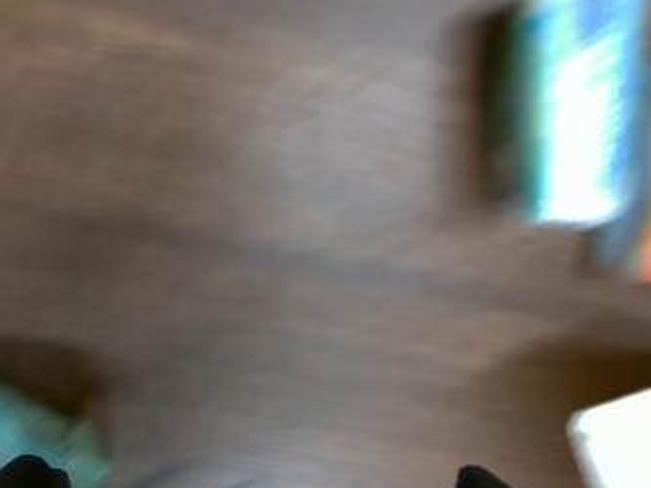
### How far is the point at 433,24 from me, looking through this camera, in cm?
About 23.7 cm from the camera.

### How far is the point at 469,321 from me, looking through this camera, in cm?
About 25.1 cm from the camera.

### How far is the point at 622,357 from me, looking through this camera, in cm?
About 26.1 cm from the camera.

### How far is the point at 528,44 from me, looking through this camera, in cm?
About 20.2 cm from the camera.

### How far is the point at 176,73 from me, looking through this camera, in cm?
About 22.5 cm from the camera.

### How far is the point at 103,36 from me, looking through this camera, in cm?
About 22.0 cm from the camera.

